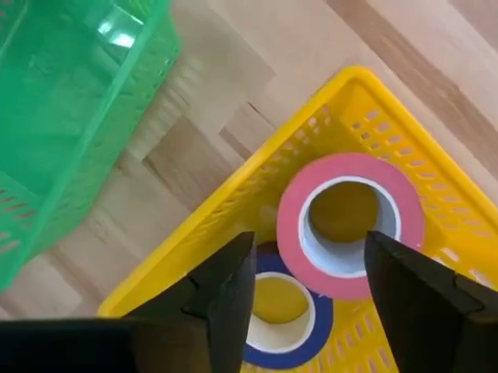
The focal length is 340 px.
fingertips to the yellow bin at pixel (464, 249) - 0.099 m.
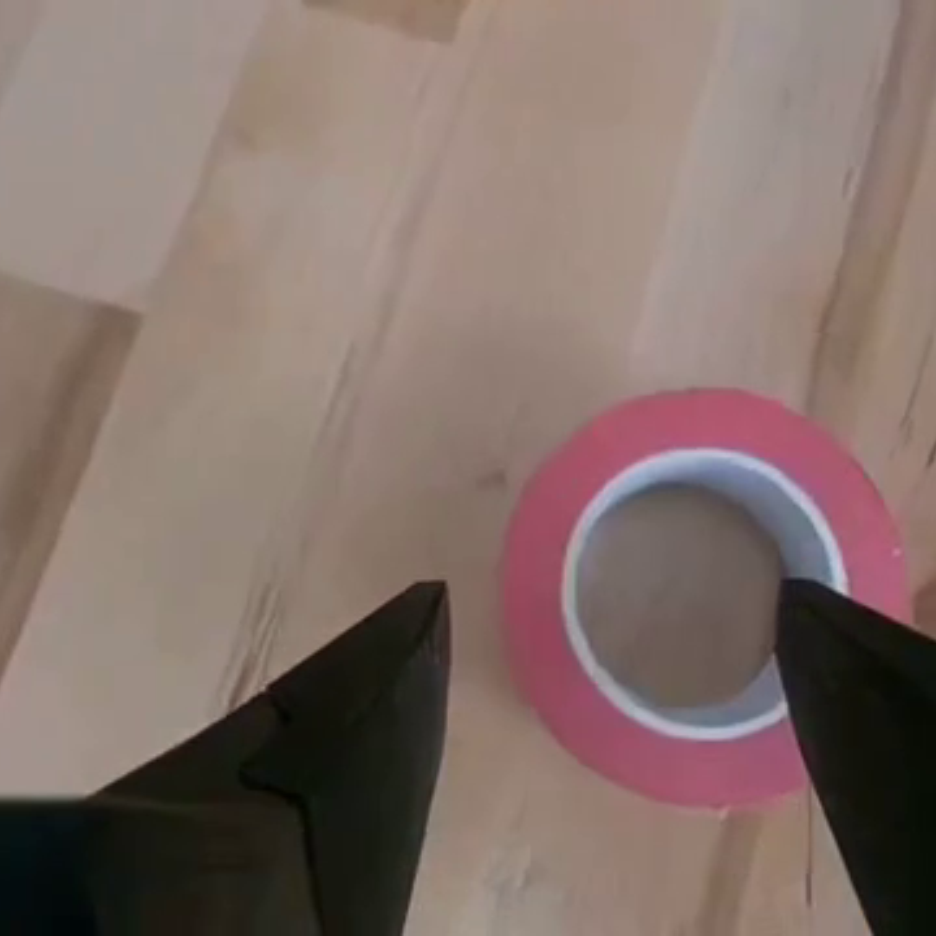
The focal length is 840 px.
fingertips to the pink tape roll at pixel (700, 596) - 0.044 m.
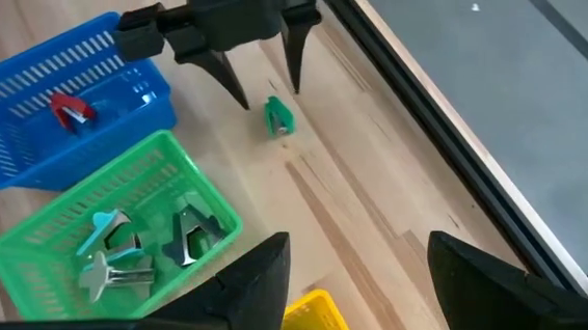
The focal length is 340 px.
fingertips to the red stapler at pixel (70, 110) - 0.353 m.
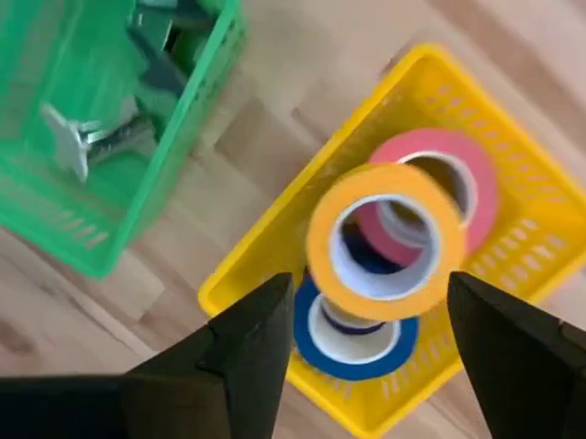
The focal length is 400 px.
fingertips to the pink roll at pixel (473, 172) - 0.081 m.
